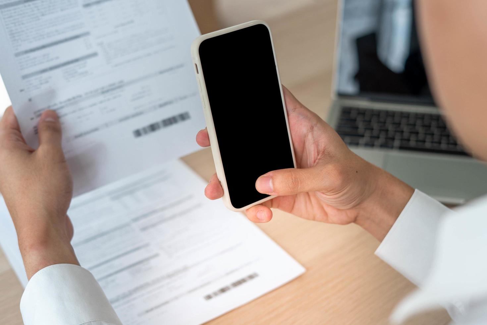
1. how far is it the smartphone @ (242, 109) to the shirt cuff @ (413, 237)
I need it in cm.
18.0
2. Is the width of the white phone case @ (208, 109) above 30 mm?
yep
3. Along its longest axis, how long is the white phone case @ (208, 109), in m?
0.143
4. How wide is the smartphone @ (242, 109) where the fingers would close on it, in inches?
2.6
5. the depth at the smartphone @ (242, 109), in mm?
518
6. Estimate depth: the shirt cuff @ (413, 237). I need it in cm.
54.0
